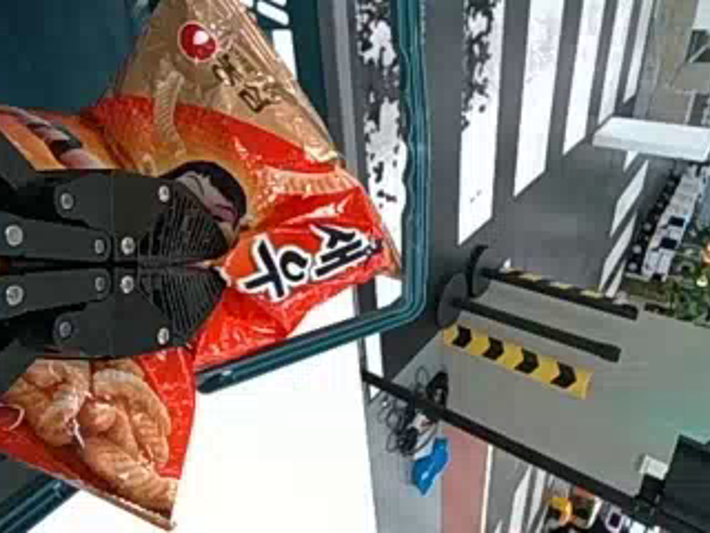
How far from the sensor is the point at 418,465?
2.883 metres

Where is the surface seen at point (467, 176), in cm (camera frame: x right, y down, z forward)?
(57.6, -46.1, 244.2)

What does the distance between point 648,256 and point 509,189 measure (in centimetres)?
676.4

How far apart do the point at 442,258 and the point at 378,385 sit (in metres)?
0.797

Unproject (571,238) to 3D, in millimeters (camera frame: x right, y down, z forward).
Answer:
(2110, -271, 4598)

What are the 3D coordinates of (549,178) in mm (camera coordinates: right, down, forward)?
(1457, -658, 3541)

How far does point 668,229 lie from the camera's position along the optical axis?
8.538 m

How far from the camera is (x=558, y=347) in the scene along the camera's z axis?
2.532 meters

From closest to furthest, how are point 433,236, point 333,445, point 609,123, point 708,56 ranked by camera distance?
point 333,445 → point 433,236 → point 609,123 → point 708,56

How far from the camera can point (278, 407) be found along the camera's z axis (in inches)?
20.86

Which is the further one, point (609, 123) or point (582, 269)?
point (582, 269)

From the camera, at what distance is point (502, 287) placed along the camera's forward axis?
123.05 inches

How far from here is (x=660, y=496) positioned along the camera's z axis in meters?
1.455

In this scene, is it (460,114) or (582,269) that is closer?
(460,114)

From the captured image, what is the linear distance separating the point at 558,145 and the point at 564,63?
1.912 feet

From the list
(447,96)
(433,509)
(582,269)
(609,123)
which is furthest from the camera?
(582,269)

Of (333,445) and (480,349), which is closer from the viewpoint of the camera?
(333,445)

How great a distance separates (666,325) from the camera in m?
2.607

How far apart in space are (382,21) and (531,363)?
69.36 inches

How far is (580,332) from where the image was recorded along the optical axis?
2.655m

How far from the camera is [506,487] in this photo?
17.672ft

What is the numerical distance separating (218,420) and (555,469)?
148.7cm

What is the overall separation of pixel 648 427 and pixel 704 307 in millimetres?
8521
